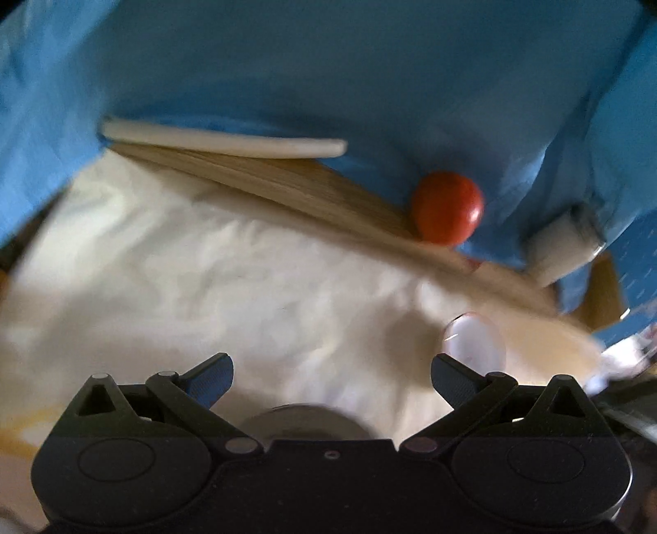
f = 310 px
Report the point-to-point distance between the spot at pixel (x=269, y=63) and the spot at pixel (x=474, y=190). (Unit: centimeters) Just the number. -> 20.7
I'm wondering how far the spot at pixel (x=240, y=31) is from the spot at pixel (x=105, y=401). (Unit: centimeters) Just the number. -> 25.4
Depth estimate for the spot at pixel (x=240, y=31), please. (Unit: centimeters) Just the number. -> 17.3
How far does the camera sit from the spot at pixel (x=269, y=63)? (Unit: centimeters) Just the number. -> 20.3
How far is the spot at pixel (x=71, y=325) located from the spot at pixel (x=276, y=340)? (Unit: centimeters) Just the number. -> 19.2
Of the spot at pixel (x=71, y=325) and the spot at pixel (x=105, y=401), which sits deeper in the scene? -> spot at pixel (x=71, y=325)
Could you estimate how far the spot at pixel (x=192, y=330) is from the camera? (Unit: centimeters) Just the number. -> 24.2
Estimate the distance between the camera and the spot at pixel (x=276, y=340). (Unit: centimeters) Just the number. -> 26.5
